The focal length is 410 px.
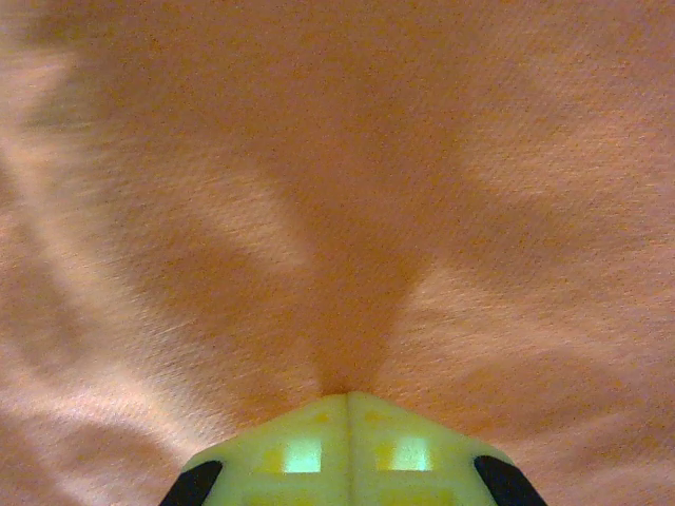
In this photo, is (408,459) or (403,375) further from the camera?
(403,375)

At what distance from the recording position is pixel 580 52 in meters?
0.07

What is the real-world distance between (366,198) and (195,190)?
3.4 centimetres

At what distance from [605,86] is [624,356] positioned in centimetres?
5.9

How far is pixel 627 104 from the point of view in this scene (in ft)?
0.25

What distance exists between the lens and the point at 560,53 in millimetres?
75

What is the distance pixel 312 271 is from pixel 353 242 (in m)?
0.01

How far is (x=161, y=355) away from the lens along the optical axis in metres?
0.09

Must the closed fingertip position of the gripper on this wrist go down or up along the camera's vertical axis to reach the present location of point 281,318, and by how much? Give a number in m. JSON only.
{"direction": "up", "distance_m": 0.022}

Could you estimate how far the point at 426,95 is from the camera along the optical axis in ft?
0.25

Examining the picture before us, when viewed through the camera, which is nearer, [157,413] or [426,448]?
[426,448]

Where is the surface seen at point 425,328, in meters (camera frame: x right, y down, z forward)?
(0.019, 0.016, 0.090)

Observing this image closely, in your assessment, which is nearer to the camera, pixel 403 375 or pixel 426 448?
pixel 426 448

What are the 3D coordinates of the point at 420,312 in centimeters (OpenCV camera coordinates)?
(1.7, 1.3, 8.9)

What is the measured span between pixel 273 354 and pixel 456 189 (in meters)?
0.05

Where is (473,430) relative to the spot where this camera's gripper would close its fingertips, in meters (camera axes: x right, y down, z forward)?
(0.030, 0.006, 0.005)

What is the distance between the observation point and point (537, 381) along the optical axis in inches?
3.70

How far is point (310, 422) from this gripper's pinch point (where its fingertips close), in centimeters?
1.8

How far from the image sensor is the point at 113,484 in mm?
102

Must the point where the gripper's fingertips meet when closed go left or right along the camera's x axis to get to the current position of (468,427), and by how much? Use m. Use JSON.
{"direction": "right", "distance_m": 0.029}

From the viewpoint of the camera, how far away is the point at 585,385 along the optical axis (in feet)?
0.31

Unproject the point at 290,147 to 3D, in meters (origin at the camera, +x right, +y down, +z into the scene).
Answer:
(-0.010, -0.021, 0.079)

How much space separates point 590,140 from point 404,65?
39 millimetres

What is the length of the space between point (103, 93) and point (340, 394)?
0.08 meters

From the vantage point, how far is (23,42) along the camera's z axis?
0.07m
